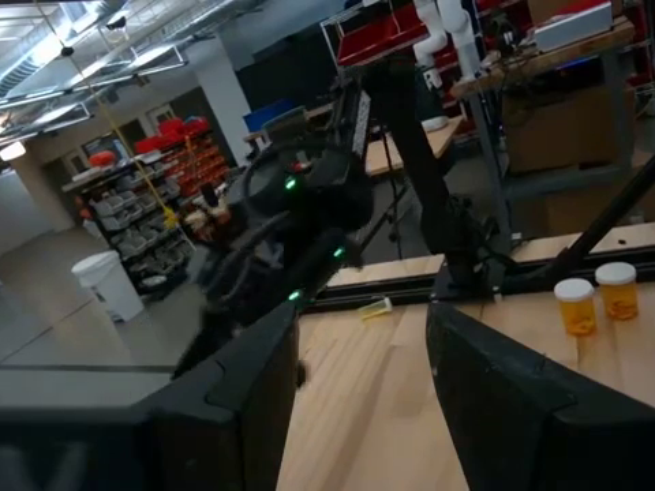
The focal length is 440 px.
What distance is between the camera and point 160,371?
2793 mm

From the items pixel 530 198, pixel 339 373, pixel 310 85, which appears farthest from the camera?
pixel 310 85

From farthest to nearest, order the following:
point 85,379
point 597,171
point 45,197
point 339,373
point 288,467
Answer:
point 45,197 > point 85,379 > point 597,171 > point 339,373 > point 288,467

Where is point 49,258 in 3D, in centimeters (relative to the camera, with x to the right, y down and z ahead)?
(-347.5, 16.2, 550.2)

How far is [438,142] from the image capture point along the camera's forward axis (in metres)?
2.262

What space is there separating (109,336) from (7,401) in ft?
2.655

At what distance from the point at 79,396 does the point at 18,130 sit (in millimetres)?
4143

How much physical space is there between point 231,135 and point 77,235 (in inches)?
89.79

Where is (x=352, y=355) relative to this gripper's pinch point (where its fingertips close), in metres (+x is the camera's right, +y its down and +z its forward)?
(0.032, 0.168, 0.645)

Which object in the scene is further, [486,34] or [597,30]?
[486,34]

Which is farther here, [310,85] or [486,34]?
[310,85]

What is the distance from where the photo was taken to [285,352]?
83mm

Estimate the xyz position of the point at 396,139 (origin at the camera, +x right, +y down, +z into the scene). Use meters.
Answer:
(0.102, -0.156, 0.652)

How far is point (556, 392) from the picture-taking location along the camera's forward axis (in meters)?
0.064

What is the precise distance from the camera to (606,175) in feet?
6.741

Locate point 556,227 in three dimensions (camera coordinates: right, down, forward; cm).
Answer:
(117.7, -9.5, 225.7)

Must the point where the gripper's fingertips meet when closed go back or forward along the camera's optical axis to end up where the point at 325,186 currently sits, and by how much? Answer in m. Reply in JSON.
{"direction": "forward", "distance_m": 0.315}

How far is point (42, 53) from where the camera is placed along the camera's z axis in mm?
4883

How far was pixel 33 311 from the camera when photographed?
490.7cm

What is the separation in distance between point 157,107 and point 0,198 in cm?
223.9

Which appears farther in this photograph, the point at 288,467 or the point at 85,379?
the point at 85,379

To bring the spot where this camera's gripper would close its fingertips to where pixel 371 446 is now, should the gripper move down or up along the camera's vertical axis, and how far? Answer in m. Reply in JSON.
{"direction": "down", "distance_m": 0.236}

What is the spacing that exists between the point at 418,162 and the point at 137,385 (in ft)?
8.735

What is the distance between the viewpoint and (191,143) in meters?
4.530

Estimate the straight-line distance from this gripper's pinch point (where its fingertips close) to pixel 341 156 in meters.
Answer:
0.377

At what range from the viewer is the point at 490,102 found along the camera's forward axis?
2.265 meters

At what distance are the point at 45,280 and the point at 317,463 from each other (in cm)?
575.7
